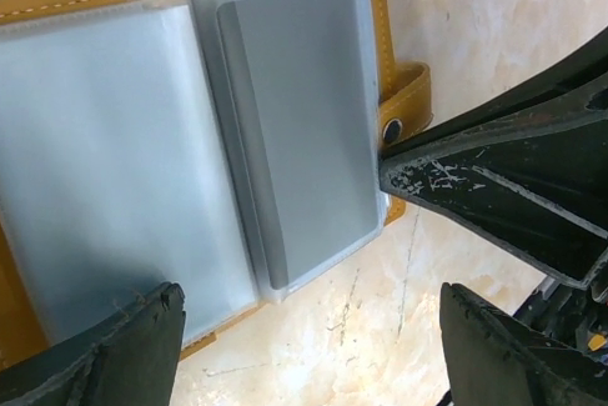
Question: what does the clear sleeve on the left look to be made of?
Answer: Translucent plastic

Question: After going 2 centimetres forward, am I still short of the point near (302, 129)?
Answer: yep

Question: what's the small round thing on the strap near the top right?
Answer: It's a dark metal snap button.

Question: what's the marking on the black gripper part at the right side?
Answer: Pale scratches and scuffs

